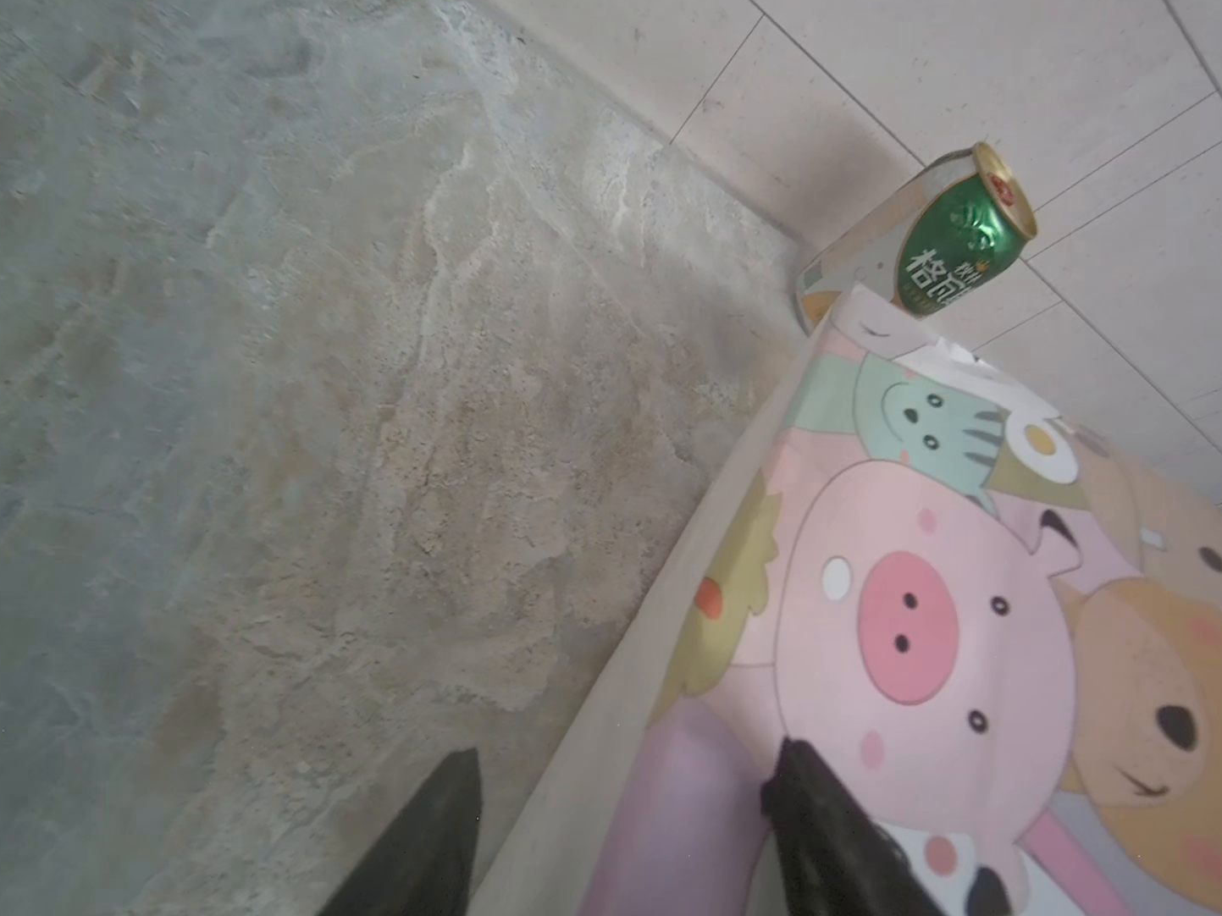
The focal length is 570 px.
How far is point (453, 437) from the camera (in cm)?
20.5
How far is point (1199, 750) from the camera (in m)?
0.122
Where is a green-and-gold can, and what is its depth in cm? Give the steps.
Position in the image: (948, 233)
Endpoints: (878, 206), (945, 304)
Size in the image = sqrt((945 - 878)^2 + (304 - 206)^2) = 119 px
Physical size ≈ 6.1 cm
Distance = focal length * physical size / size in the image = 570 * 6.1 / 119 = 29.2 cm
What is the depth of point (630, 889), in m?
0.081
